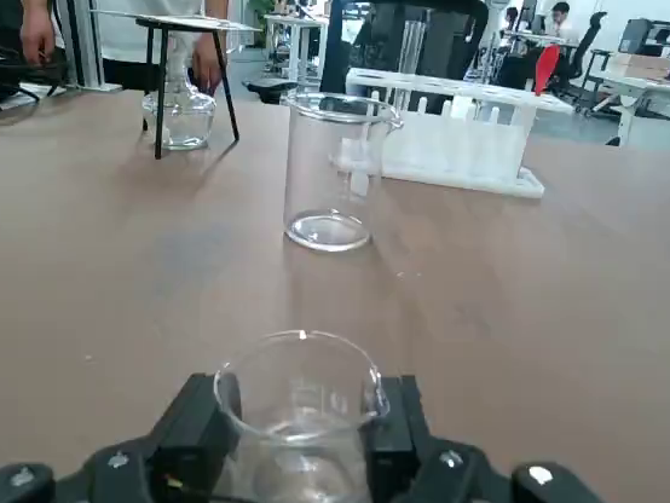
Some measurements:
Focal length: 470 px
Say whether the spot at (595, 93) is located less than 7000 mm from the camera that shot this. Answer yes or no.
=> yes
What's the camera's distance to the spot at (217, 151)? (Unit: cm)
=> 51.6 cm
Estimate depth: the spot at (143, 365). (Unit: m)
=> 0.219 m
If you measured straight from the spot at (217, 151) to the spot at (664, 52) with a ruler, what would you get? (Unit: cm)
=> 254.5 cm
